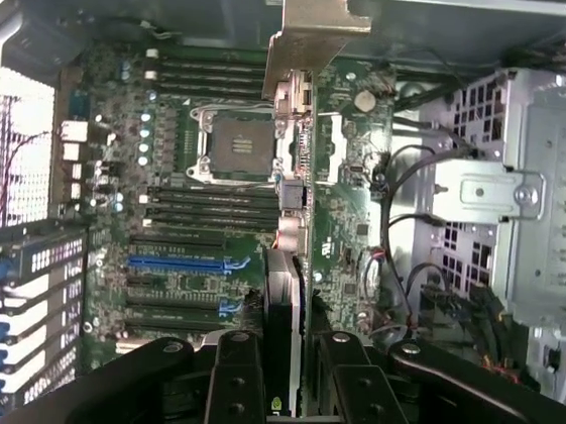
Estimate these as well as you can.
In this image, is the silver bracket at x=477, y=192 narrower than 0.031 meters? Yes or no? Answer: no
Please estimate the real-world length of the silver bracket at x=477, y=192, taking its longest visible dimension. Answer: Roughly 0.086 meters.
